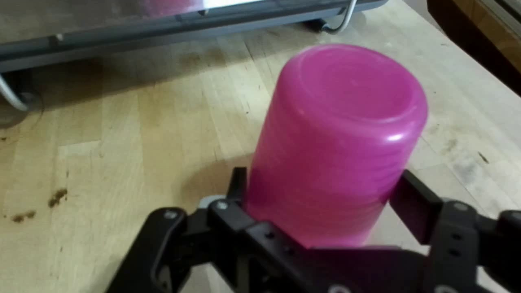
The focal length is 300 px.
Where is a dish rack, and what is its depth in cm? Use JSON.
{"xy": [81, 16], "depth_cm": 15.6}
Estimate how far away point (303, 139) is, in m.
0.108
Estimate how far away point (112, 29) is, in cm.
18.8
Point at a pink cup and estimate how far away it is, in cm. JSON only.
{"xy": [333, 150], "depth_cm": 10.5}
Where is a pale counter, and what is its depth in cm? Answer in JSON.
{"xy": [121, 162], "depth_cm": 18.0}
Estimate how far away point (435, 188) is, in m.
0.188
